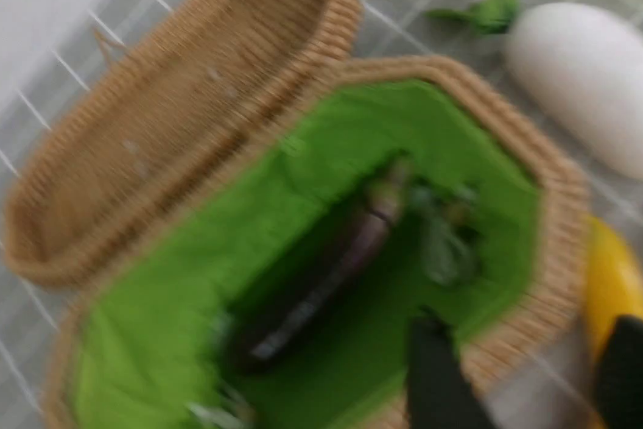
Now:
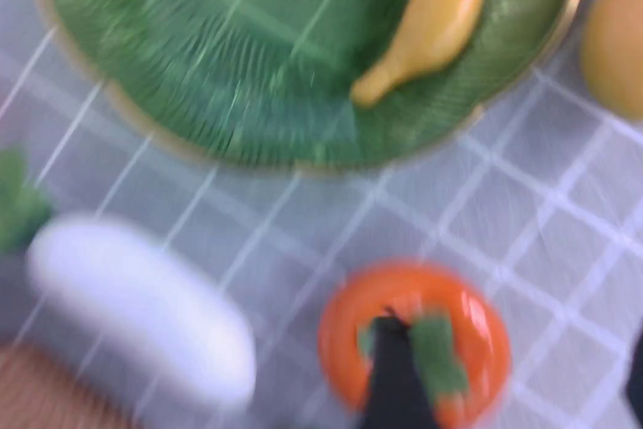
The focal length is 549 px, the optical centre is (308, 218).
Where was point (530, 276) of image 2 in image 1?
out of view
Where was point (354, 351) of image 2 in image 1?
out of view
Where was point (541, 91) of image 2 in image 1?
out of view
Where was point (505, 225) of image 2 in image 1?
out of view
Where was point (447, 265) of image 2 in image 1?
out of view
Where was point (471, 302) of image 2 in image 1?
out of view
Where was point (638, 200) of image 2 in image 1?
out of view
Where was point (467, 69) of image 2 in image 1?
out of view
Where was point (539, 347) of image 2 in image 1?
out of view
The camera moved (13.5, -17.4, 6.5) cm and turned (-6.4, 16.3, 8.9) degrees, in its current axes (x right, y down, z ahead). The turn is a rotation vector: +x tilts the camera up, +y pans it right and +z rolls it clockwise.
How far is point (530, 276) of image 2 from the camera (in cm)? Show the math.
Same point in image 1: out of view, so can't triangulate
Depth ≈ 28.6 cm
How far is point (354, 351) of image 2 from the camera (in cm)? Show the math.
Same point in image 1: out of view, so can't triangulate
Depth ≈ 23.7 cm
